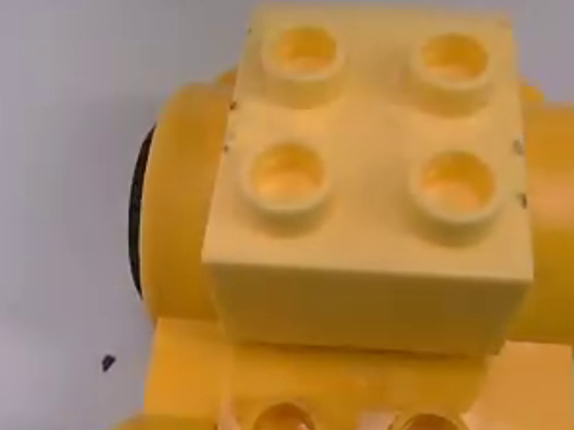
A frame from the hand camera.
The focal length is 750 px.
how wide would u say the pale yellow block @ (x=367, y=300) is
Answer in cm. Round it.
3
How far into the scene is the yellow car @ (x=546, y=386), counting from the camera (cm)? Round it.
9
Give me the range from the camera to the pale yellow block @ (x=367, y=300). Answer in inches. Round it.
3
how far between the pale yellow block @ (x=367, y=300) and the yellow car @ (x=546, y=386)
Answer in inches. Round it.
1
